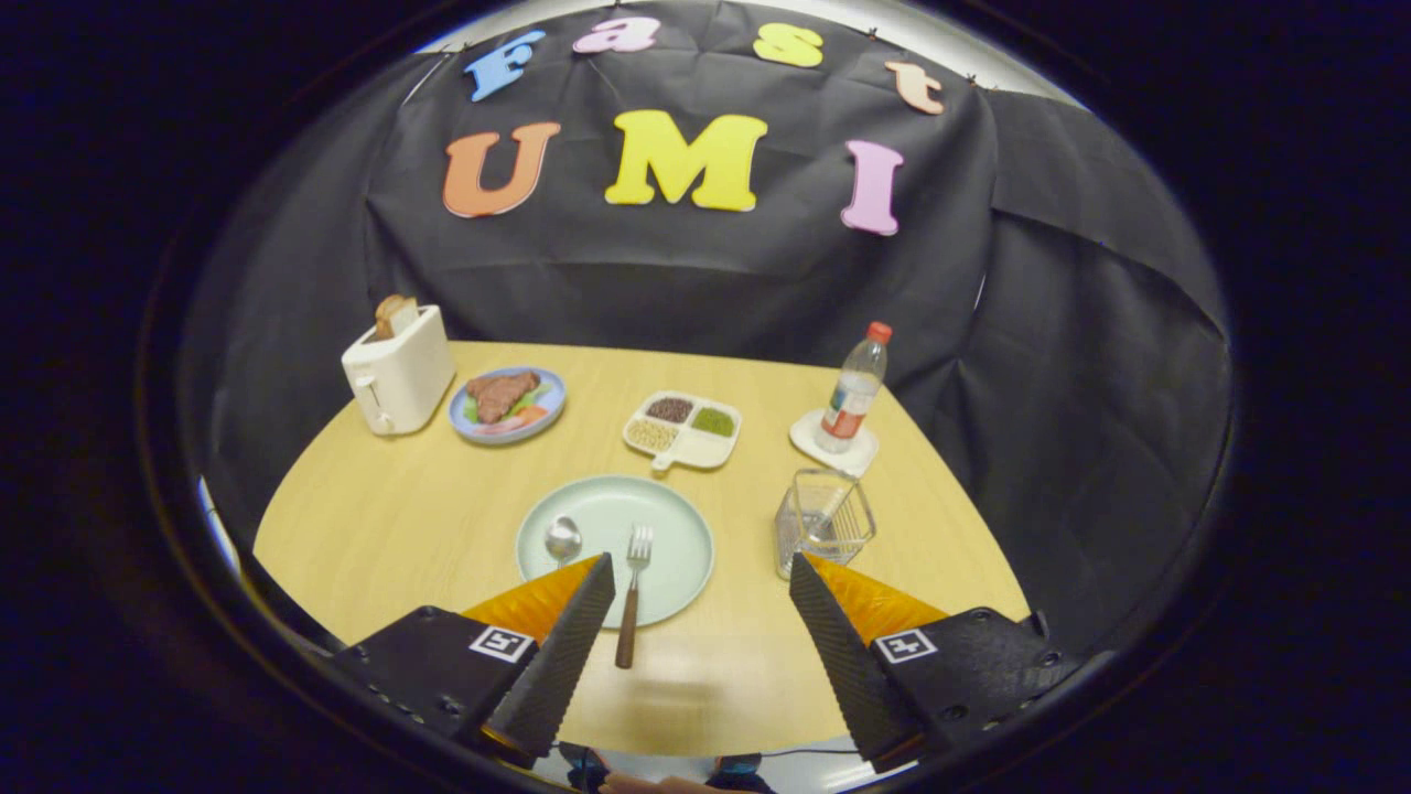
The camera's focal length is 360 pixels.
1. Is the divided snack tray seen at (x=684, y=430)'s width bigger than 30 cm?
no
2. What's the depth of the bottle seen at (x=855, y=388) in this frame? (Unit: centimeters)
46.0
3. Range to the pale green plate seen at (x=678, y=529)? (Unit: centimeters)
36.8
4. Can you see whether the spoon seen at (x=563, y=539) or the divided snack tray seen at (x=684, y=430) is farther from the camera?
divided snack tray
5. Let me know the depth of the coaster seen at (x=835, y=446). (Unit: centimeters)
52.0
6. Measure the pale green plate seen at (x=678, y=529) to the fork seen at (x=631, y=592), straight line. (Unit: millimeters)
104
